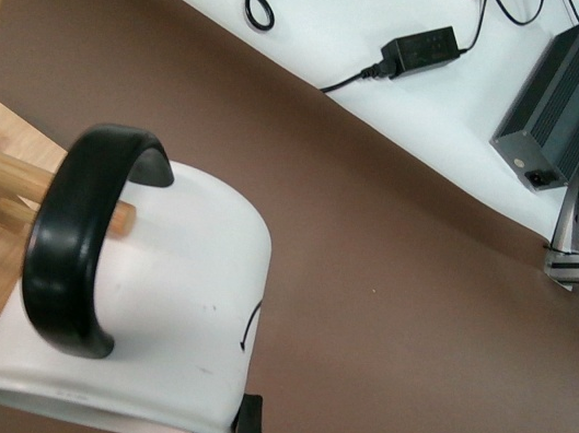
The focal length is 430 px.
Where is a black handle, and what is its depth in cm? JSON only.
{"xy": [81, 240], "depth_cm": 8.9}
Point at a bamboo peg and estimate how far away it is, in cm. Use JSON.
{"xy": [11, 174], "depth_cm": 11.7}
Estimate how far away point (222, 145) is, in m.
0.479
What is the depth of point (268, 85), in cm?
50.1
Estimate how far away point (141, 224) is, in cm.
13.1
